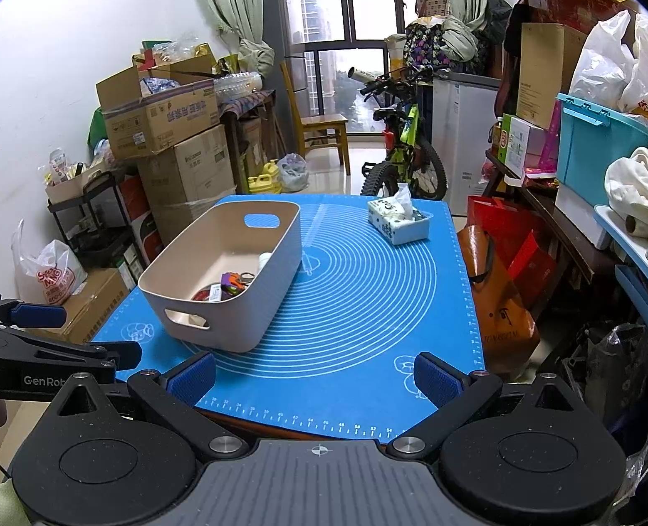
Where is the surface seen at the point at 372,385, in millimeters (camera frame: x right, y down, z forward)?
(65, 161, 386)

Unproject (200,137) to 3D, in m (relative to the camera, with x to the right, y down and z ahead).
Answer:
(-0.528, -0.551, 1.196)

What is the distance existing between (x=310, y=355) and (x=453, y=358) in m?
0.210

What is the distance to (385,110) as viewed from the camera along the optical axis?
1.003 meters

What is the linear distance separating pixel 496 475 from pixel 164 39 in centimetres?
237.2

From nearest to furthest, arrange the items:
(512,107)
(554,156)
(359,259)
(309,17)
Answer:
(359,259) < (554,156) < (512,107) < (309,17)

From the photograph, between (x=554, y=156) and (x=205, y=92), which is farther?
(x=205, y=92)

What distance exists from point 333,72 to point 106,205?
268.7 centimetres

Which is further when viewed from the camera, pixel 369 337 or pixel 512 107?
pixel 512 107

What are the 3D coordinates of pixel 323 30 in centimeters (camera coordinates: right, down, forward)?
(0.5, -243.0, 258.3)

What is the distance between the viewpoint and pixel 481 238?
0.851 meters

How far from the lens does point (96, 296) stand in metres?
0.960

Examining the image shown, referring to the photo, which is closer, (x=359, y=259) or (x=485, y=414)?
(x=485, y=414)

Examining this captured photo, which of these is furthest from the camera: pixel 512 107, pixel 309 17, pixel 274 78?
pixel 309 17

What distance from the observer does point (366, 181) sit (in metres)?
0.954

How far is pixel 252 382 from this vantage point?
401 millimetres

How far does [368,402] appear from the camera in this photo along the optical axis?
365 millimetres

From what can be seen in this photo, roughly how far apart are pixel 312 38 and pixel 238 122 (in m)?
1.986

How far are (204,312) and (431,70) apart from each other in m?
1.571

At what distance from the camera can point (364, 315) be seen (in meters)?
0.495

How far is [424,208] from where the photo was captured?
0.795 m

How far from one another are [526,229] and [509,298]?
1.346 feet

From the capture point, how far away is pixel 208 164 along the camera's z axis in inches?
50.86
